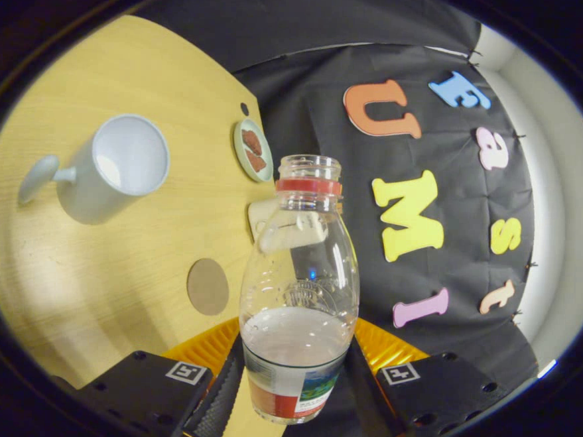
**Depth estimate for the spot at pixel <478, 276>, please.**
73.3 centimeters

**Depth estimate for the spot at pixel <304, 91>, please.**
72.6 centimeters

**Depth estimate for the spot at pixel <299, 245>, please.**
9.0 centimeters

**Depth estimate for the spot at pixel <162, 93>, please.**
26.8 centimeters

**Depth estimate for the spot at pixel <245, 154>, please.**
50.0 centimeters

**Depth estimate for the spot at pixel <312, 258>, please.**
8.8 centimeters

